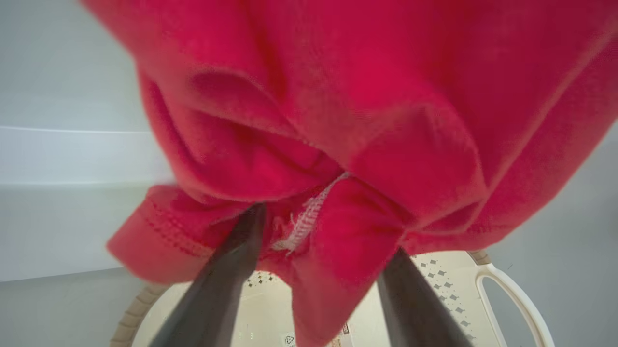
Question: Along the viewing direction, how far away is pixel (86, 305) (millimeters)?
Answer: 244

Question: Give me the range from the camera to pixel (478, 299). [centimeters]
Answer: 20.6

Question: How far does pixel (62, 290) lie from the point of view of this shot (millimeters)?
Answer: 241

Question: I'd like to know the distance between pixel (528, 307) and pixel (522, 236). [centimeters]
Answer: 45.1

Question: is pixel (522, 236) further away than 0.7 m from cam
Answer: Nope

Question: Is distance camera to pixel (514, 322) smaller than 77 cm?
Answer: Yep

